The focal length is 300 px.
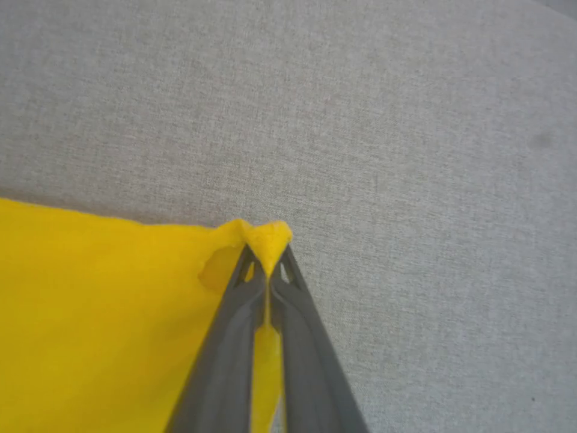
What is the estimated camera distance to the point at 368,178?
0.166 metres

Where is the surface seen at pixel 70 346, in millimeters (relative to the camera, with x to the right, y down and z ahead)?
(-92, 55, 114)

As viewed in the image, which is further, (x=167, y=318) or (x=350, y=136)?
(x=350, y=136)

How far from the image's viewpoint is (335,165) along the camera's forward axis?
0.163 metres

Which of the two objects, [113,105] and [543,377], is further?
[543,377]

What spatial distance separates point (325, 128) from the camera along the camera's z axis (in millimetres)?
165

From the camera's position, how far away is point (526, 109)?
8.08 inches

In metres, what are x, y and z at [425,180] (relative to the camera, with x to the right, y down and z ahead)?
(0.077, -0.020, 0.175)

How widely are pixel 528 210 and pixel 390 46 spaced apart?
13.0 centimetres

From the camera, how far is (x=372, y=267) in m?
0.159

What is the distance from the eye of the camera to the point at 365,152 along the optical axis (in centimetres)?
16.9

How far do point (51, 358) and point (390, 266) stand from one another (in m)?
0.163

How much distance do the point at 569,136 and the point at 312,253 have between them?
0.199 m

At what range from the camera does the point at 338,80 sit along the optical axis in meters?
0.174

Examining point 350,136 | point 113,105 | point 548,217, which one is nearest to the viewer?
point 113,105

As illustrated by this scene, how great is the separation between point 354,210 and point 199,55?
0.119 m

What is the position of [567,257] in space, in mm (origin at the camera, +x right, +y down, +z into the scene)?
(169, 25, 193)

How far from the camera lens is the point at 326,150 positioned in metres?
0.163

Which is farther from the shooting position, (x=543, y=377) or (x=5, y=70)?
(x=543, y=377)

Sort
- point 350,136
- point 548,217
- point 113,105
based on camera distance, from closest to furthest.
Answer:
point 113,105 → point 350,136 → point 548,217

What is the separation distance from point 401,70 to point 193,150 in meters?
0.134

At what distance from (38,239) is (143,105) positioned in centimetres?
8.0

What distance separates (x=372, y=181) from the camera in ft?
0.547
